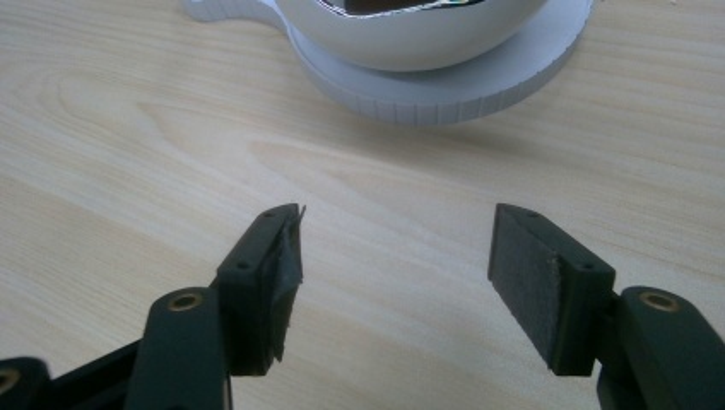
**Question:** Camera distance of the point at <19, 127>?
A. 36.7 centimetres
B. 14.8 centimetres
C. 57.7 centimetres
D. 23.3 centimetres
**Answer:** D

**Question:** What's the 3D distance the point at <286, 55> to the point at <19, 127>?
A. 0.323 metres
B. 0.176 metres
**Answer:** B

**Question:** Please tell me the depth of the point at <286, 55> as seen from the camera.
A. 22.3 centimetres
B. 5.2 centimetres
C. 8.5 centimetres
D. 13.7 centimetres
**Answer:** A

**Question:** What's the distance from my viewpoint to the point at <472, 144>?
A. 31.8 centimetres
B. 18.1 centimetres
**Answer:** B

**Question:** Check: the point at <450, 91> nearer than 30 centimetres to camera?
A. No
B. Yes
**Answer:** B

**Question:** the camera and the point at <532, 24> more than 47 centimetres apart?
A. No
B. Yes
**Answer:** A

